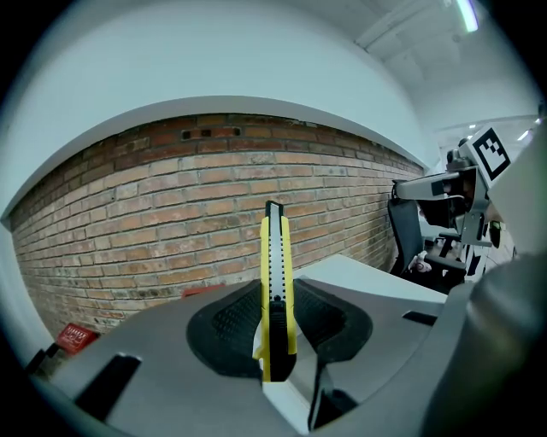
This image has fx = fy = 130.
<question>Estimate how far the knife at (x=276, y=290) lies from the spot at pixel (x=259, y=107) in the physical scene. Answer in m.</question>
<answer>About 0.535 metres</answer>
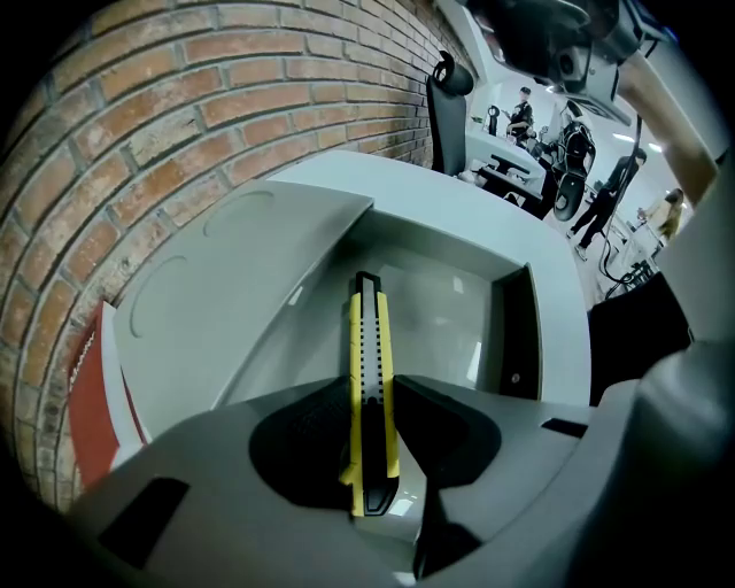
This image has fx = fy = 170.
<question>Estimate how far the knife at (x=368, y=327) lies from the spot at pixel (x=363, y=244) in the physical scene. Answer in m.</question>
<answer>About 0.101 metres</answer>
